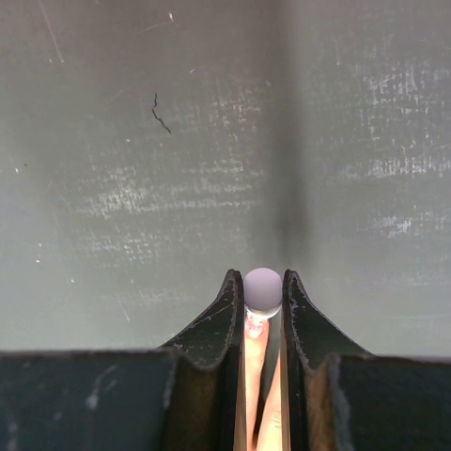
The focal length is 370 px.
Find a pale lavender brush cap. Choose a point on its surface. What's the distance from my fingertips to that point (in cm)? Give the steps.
Where the fingertips would meet: pixel (267, 278), depth ≈ 14.9 cm
Pale lavender brush cap: pixel (261, 282), depth ≈ 13.0 cm
Forward = object depth - fingertip depth = 13.0 - 14.9 = -1.9 cm
Right of the fingertips ≈ -0.2 cm
Down from the fingertips ≈ -0.1 cm
Straight-line distance = √(forward² + right² + down²) = √((-1.9)² + (-0.2)² + (-0.1)²) = 1.9 cm
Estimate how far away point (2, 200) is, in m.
0.176
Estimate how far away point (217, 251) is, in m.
0.176
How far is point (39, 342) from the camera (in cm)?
21.2
